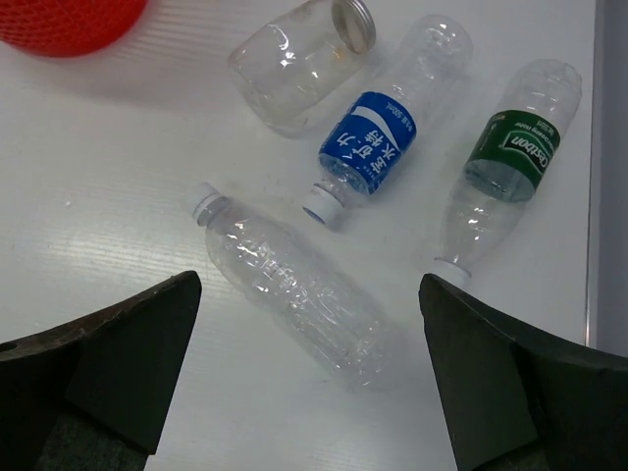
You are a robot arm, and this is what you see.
Moving straight along its axis, the tool tip reaches the level of the blue label after 18.0 cm.
Relative to the jaws, the side-to-side position of the blue label is 4.8 cm to the right.
